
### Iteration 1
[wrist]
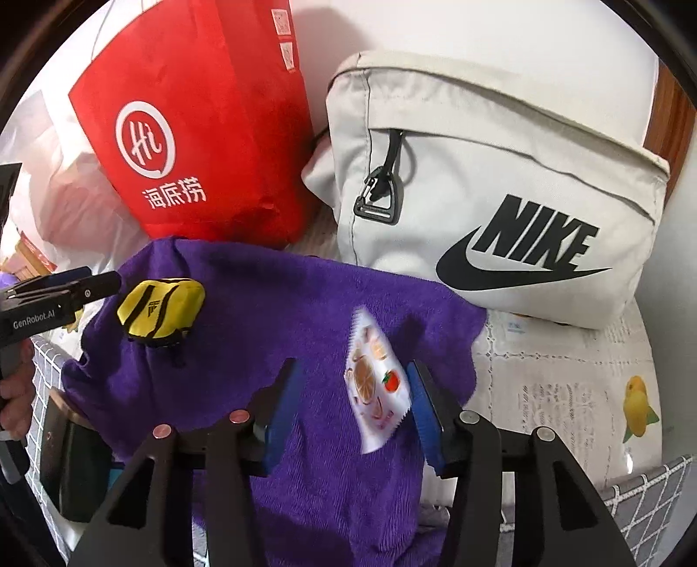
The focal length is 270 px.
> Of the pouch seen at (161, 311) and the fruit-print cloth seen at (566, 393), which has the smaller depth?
The fruit-print cloth is nearer the lens.
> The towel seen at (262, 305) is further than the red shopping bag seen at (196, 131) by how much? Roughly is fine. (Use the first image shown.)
Roughly 7 cm.

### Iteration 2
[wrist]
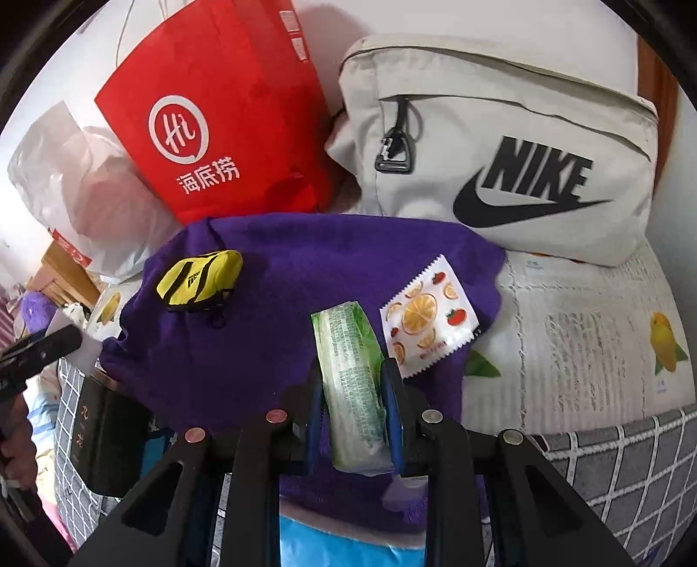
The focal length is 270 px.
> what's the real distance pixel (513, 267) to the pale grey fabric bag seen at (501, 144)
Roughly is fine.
Just about 10 cm.
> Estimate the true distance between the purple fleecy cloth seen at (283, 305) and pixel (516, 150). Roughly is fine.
roughly 22 cm

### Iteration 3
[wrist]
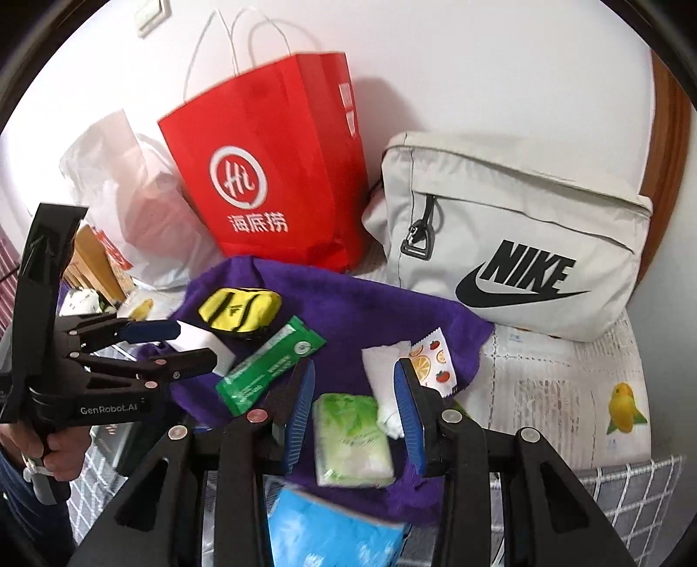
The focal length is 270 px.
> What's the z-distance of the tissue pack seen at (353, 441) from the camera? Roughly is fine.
18 cm or so.
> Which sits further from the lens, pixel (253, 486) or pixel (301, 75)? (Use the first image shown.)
Pixel (301, 75), I'd say.
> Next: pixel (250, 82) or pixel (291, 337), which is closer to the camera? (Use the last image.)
Pixel (250, 82) is closer.

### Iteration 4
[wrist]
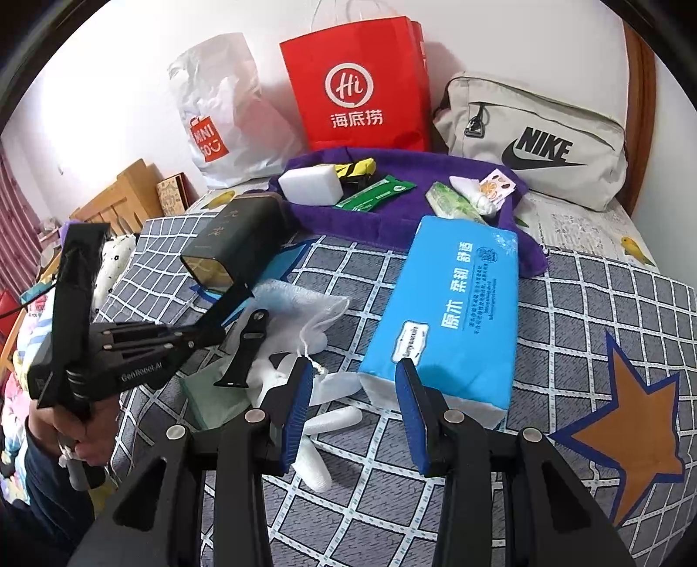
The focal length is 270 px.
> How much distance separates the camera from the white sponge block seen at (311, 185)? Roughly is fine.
33 cm.
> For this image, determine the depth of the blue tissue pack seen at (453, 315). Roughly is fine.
Roughly 15 cm from the viewpoint.

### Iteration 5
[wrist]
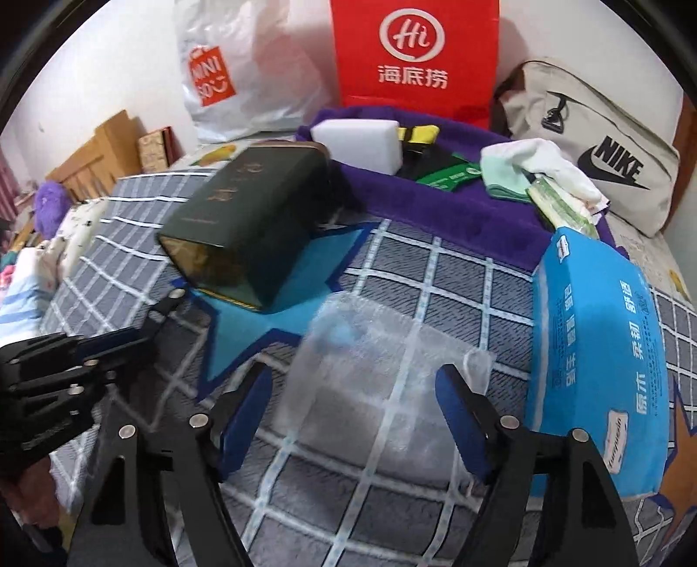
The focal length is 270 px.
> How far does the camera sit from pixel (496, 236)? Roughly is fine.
Maybe 17 cm.
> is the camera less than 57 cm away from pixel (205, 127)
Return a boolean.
True
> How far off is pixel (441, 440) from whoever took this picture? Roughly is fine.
Pixel (441, 440) sits about 12 cm away.
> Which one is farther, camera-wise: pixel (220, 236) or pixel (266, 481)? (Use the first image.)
Farther: pixel (220, 236)

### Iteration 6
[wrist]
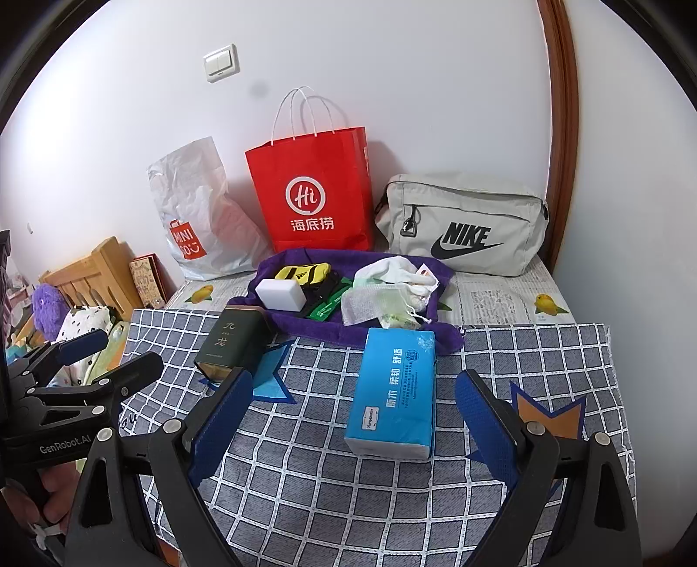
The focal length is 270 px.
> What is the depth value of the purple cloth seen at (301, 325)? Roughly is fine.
Approximately 41 cm.
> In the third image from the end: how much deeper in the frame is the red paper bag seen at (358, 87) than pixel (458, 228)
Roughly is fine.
By about 14 cm.
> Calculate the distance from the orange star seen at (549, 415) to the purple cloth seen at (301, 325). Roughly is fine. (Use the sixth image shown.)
Roughly 39 cm.
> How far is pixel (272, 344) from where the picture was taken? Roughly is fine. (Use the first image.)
It's roughly 20 cm from the lens.
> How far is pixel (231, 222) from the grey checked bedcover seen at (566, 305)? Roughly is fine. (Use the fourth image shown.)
My estimate is 36 cm.
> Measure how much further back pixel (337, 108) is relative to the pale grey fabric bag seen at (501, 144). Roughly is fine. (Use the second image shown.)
By about 11 cm.
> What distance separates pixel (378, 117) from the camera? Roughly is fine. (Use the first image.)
Depth: 15 cm.
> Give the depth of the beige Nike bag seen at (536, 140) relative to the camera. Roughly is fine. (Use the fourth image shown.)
28 cm or so.
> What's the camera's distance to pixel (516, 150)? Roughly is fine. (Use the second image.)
It's about 14 cm away.
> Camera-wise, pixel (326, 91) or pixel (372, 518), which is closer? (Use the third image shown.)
Going with pixel (372, 518).
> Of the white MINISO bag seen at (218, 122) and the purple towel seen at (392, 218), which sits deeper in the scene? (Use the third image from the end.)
The white MINISO bag is more distant.
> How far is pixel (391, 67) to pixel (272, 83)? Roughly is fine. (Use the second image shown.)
My estimate is 10 cm.
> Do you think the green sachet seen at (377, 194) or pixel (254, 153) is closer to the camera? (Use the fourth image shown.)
Going with the green sachet seen at (377, 194).
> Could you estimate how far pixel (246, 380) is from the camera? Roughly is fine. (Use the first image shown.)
Around 19 cm.
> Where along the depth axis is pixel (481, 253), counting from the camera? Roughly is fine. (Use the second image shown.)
Estimated at 18 cm.
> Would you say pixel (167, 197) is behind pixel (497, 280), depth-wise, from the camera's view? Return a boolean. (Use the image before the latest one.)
True
